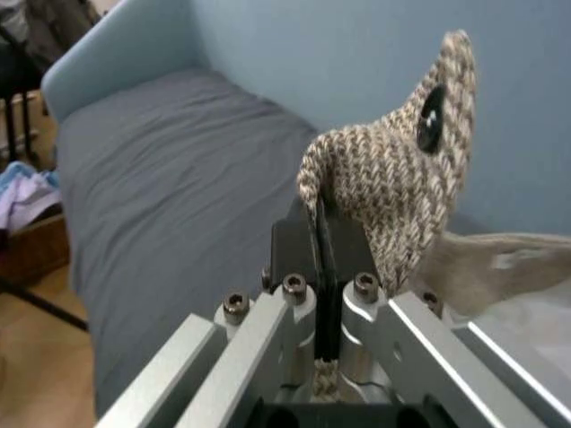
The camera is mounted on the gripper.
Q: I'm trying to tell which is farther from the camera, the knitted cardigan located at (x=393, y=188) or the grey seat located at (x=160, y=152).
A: The grey seat.
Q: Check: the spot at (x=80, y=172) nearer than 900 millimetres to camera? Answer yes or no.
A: Yes.
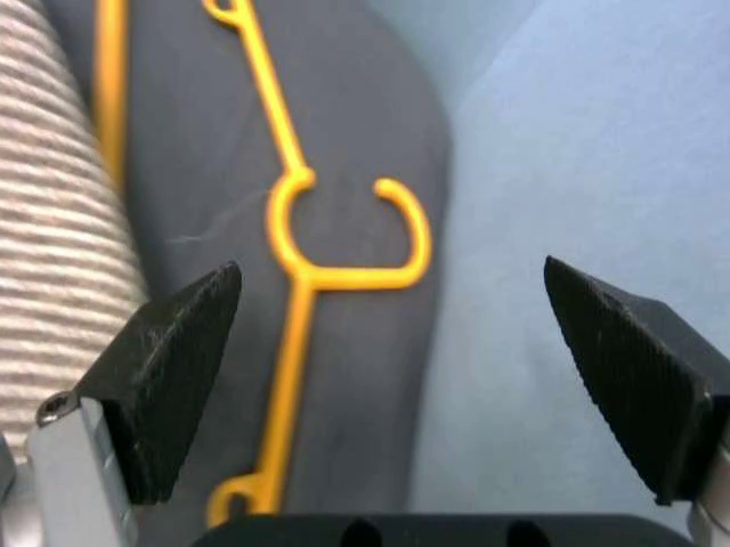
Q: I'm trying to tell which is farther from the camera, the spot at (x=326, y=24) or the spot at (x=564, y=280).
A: The spot at (x=326, y=24).
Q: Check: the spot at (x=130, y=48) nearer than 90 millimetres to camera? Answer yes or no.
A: No.
